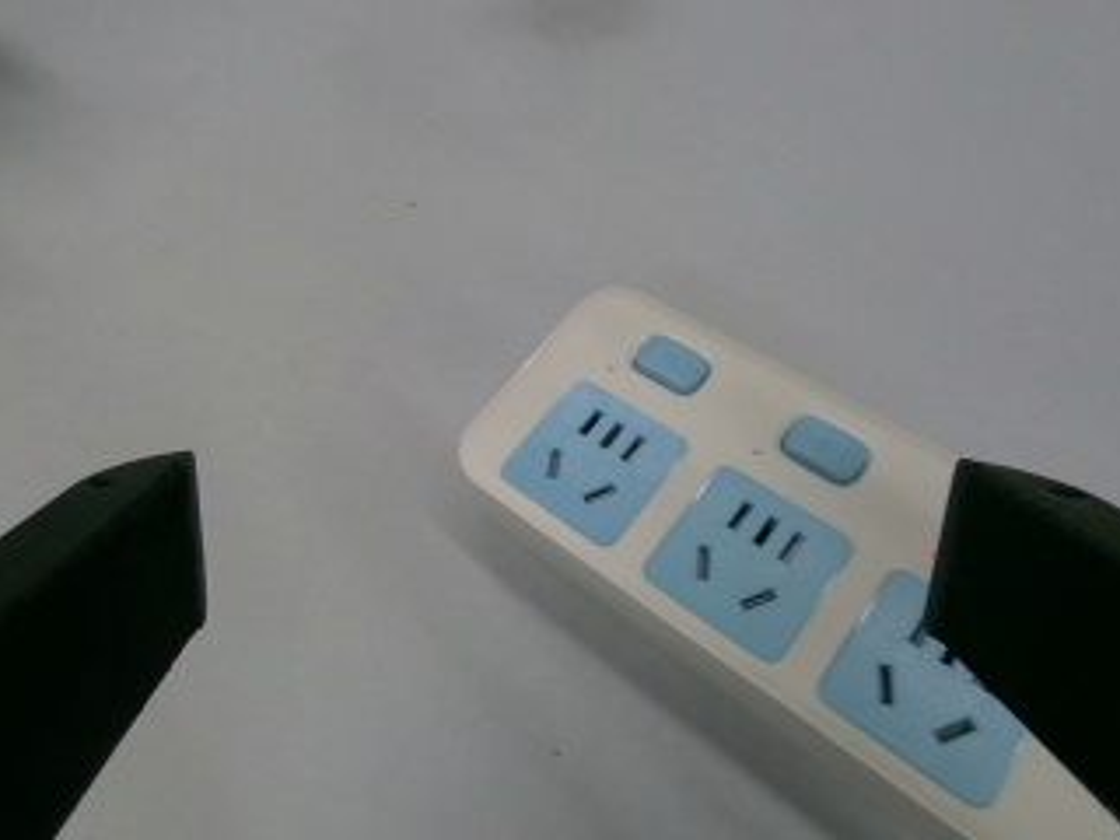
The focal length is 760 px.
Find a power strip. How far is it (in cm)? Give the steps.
Position in the image: (712, 488)
Edges: (740, 700), (941, 453)
Apparent size = sqrt((941 - 740)^2 + (700 - 453)^2) = 318 px
True size: about 7.1 cm
Distance from the camera = focal length * true size / apparent size = 760 * 7.1 / 318 = 17.0 cm
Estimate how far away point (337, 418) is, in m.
0.240
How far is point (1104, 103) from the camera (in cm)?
24.0
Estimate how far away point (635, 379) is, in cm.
19.3
